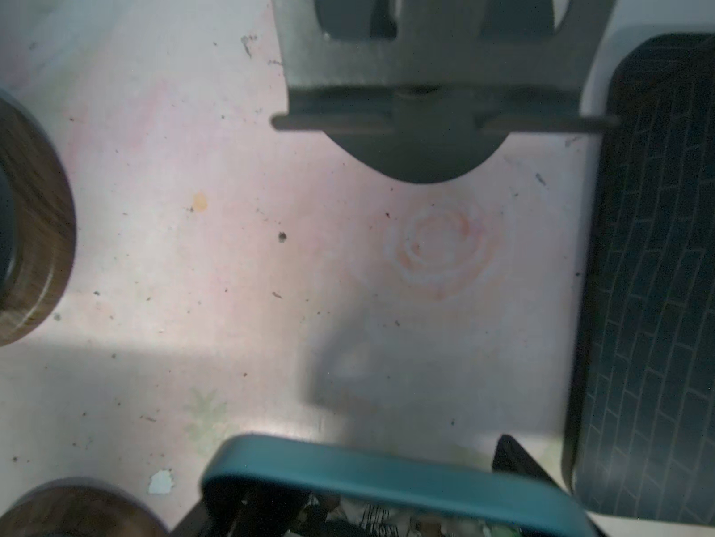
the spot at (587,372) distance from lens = 10 cm
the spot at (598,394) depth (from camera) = 10 cm
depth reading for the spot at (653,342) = 9 cm
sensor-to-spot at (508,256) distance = 10 cm
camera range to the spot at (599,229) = 9 cm
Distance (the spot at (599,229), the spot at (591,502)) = 9 cm
